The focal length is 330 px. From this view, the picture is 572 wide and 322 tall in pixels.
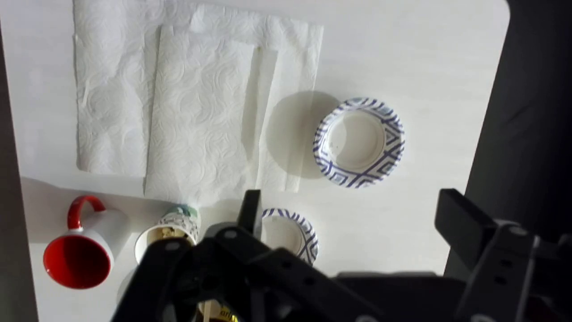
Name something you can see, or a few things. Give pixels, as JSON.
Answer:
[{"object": "packet", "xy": [228, 315]}]

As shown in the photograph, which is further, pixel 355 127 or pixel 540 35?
pixel 540 35

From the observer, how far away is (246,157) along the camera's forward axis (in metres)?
0.551

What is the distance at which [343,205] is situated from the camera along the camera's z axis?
586 mm

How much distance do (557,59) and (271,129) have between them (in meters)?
1.019

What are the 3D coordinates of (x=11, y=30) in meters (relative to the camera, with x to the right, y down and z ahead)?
(-0.402, -0.193, 0.478)

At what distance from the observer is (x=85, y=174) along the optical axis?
542 mm

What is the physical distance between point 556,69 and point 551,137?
220 millimetres

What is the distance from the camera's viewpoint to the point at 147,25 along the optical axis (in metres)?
0.488

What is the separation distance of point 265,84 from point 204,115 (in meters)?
0.109

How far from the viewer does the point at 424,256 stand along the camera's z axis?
2.064 feet

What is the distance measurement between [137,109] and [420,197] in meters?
0.504

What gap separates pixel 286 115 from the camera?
0.537m

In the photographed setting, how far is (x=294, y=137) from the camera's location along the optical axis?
54.7 cm

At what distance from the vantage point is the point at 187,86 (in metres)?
0.513

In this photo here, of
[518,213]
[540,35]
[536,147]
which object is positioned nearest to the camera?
[540,35]

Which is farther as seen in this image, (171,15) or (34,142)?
(34,142)

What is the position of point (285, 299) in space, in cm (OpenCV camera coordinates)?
(-0.1, 3.5, 8.4)
